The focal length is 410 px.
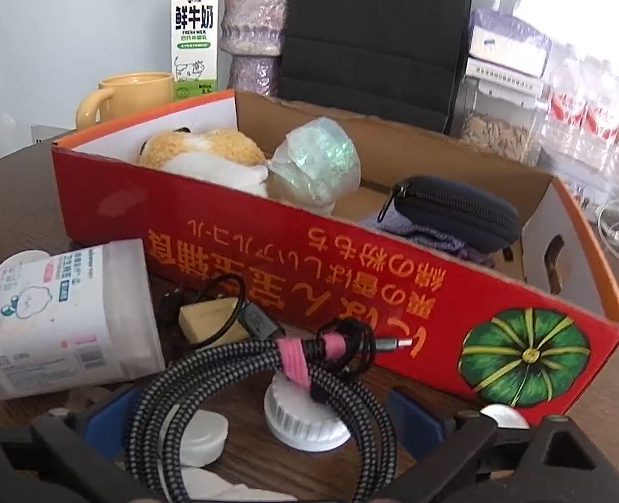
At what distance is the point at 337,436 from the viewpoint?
0.487 feet

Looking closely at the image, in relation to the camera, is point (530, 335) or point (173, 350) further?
point (173, 350)

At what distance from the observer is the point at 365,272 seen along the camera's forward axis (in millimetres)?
168

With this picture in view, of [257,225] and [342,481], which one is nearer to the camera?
[342,481]

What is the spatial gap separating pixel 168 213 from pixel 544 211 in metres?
0.292

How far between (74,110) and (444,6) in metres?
0.985

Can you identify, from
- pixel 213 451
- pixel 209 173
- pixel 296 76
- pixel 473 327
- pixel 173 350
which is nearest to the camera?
pixel 213 451

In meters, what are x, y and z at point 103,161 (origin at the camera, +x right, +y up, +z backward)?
(-0.110, 0.051, -0.197)

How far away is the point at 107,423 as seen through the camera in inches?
3.71

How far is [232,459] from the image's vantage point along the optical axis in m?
0.140

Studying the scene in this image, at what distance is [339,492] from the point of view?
13.5cm

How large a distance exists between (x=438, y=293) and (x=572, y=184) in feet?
1.375

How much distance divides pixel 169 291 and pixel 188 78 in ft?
1.585

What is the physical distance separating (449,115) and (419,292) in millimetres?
425

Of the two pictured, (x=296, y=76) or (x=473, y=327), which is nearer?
(x=473, y=327)

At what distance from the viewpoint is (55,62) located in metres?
0.915

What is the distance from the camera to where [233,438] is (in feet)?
0.489

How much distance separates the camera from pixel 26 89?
40.34 inches

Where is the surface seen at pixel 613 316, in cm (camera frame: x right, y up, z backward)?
(13.5, -2.4, -14.1)

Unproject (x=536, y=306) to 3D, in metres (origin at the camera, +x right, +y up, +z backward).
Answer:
(0.090, -0.019, -0.142)

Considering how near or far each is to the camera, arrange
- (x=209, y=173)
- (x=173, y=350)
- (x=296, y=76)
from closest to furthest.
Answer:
(x=173, y=350), (x=209, y=173), (x=296, y=76)

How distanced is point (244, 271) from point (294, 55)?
47.8cm

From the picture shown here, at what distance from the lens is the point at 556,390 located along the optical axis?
0.504 ft
